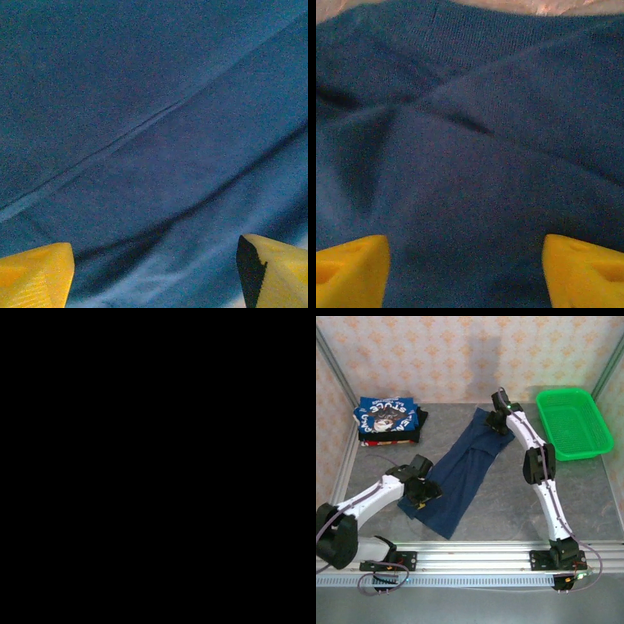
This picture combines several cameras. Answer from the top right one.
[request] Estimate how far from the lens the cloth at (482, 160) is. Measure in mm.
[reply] 95 millimeters
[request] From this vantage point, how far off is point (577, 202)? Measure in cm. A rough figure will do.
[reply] 8 centimeters
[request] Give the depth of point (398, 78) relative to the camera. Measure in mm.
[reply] 108 millimeters
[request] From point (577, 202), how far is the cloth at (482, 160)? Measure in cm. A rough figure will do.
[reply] 4 centimeters
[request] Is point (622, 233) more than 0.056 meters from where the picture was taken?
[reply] yes
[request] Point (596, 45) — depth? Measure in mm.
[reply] 84 millimeters
